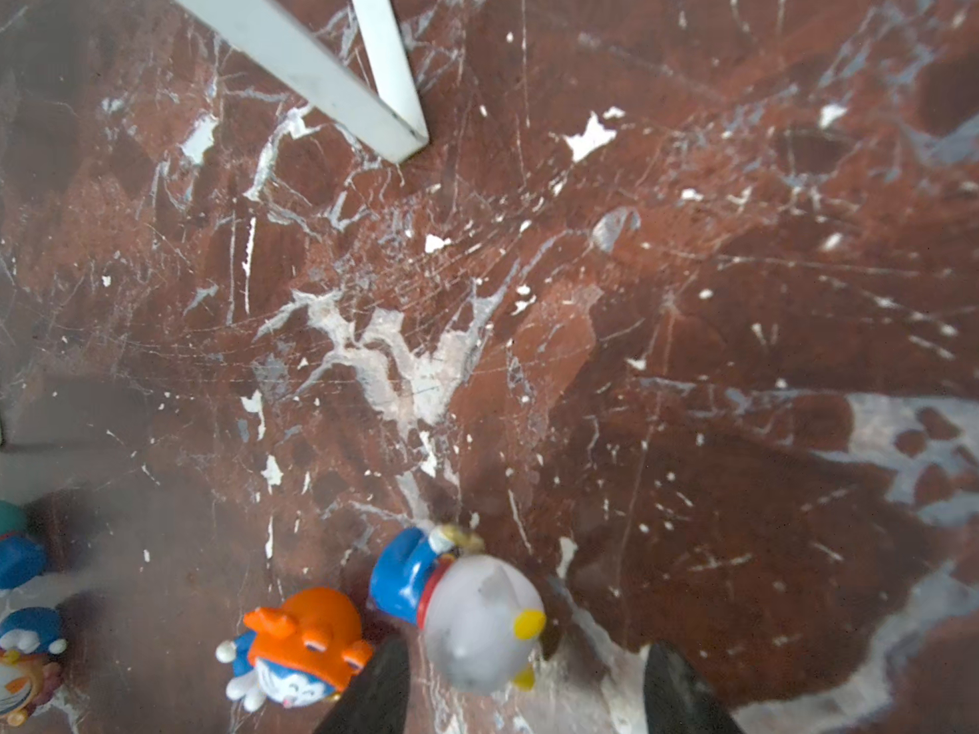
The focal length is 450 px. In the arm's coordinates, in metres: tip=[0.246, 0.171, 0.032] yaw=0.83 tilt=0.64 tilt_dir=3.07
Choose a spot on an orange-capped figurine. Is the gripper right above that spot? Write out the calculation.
Orange-capped figurine: pixel (299, 653)
Spot straight below the gripper: (522, 651)
Error right in the image ≈ -0.061 m
Error up in the image ≈ -0.010 m
Image right, in the arm's axes = (cos(yaw), sin(yaw)) = (cos(0.83), sin(0.83)) = (0.675, 0.738)
Image up, in the arm's axes = (-sin(yaw), cos(yaw)) = (-0.738, 0.675)
Move = error right * image right + error up * image up = -0.061 * (0.675, 0.738) + (-0.010) * (-0.738, 0.675) = (-0.034, -0.052) m
Goal = tip + move = (0.246, 0.171) + (-0.034, -0.052) = (0.212, 0.119) m
Distance to move = sqrt((-0.034)^2 + (-0.052)^2) = 0.062 m
Lined up (within 0.02 m)? 0.062 >= 0.02, so no
